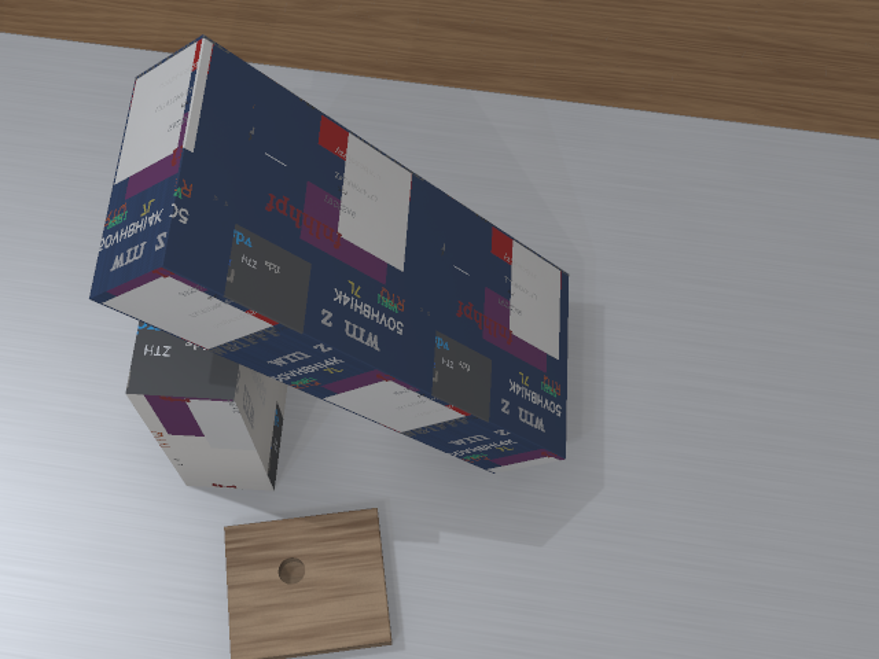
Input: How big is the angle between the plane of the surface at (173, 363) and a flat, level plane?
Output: 0 degrees
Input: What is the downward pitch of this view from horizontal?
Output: 65 degrees
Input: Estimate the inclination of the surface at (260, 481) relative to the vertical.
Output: 0 degrees
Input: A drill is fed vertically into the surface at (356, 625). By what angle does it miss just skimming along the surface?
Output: 90 degrees
